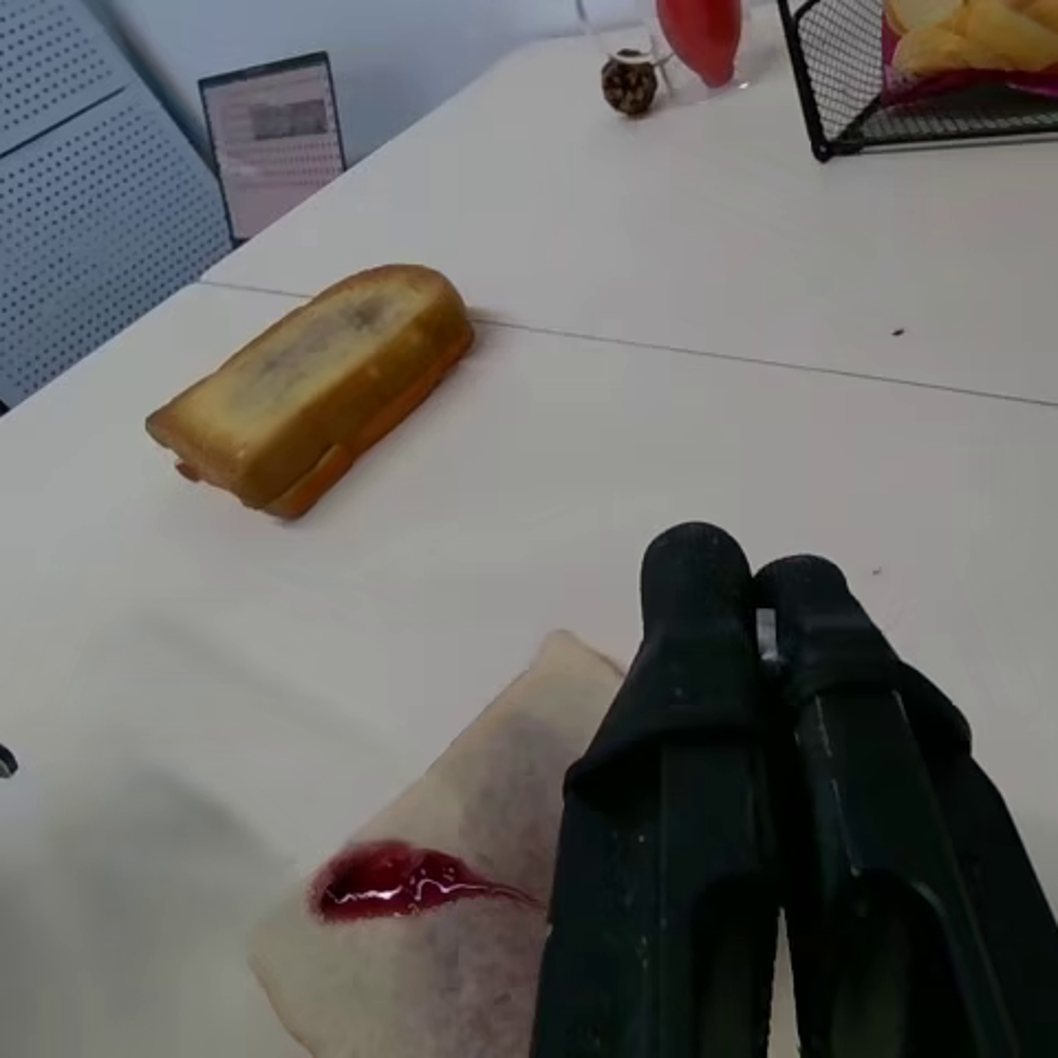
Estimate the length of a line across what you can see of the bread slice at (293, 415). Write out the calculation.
Physical size ≈ 13.5 cm
Endpoints: (205, 480), (458, 295)
Apparent size = √((458 − 205)² + (480 − 295)²) = 313 px
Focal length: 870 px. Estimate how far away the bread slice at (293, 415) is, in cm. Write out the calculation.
Distance = focal length × physical size ÷ apparent size = 870 × 13.5 ÷ 313 = 37.5 cm
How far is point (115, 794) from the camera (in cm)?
27.5
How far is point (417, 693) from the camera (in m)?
0.260
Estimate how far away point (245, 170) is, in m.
1.108
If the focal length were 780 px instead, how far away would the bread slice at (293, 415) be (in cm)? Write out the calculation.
Distance = focal length × physical size ÷ apparent size = 780 × 13.5 ÷ 313 = 33.6 cm
